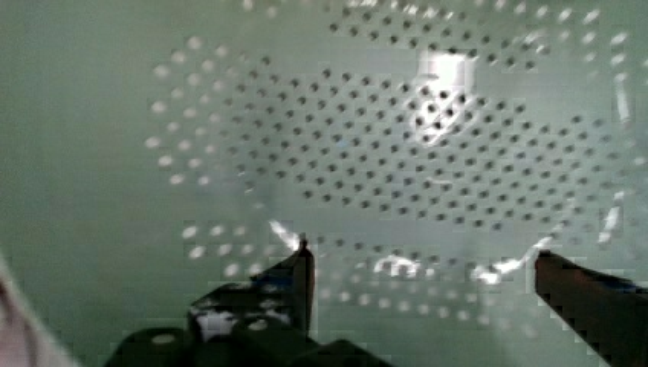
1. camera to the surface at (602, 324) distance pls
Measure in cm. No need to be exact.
13 centimetres
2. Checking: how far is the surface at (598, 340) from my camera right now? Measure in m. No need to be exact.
0.13 metres
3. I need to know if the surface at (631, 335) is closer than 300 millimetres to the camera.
Yes
